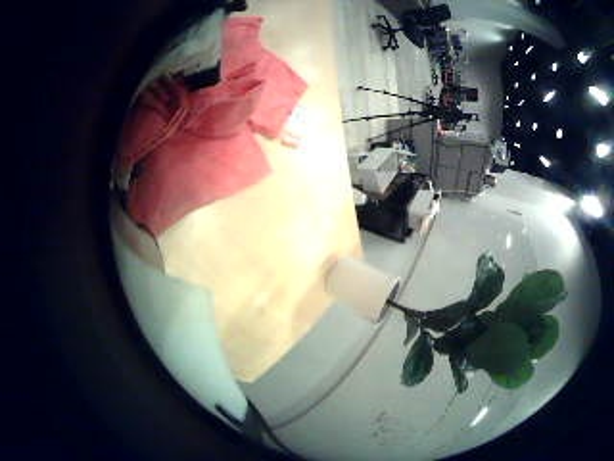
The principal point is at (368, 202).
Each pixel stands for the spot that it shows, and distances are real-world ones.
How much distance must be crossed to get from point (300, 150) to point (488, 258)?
1.817ft

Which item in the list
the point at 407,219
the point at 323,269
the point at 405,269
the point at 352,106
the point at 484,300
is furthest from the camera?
the point at 352,106

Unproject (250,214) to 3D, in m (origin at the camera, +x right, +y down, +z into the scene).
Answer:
(-0.222, 0.021, 0.223)

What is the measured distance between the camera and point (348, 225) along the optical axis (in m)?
0.49

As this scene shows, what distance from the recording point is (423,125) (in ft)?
5.53

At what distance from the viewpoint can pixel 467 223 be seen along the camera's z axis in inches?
55.61

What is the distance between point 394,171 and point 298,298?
1439mm

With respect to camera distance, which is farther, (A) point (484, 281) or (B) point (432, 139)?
(B) point (432, 139)

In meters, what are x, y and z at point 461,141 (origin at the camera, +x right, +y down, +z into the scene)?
(1.155, -0.767, 1.503)

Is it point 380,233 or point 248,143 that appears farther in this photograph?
point 380,233

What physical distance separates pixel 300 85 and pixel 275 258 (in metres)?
0.38

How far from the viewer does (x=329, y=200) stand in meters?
0.40

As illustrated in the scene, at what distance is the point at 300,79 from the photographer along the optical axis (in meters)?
0.21

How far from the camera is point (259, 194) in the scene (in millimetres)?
234

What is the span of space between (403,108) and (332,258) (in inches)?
119.27

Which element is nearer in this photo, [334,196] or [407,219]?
[334,196]

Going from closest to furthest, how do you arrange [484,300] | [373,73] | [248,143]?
[248,143]
[484,300]
[373,73]

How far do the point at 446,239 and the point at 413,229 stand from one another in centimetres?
34.5

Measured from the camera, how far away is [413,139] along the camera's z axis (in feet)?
6.05

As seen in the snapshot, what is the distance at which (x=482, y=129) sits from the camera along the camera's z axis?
512.8cm

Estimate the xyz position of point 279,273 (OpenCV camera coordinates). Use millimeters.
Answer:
(-217, 172, 293)

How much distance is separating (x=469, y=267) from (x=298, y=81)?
1474 mm

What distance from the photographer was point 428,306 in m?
0.80
